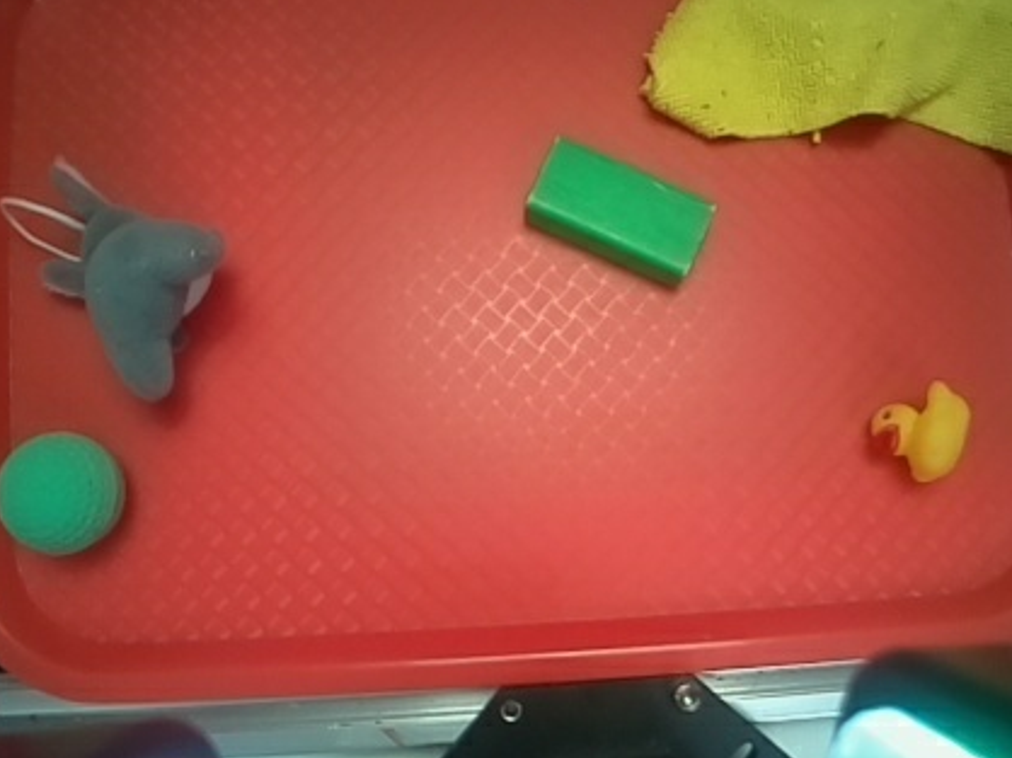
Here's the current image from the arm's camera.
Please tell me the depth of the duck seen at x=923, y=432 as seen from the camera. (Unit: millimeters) 262 millimeters
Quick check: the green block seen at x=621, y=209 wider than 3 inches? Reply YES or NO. NO
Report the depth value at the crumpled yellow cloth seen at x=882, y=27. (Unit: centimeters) 27.1 centimeters
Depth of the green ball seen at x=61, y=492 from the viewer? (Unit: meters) 0.251 meters
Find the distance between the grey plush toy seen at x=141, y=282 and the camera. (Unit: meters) 0.234 meters
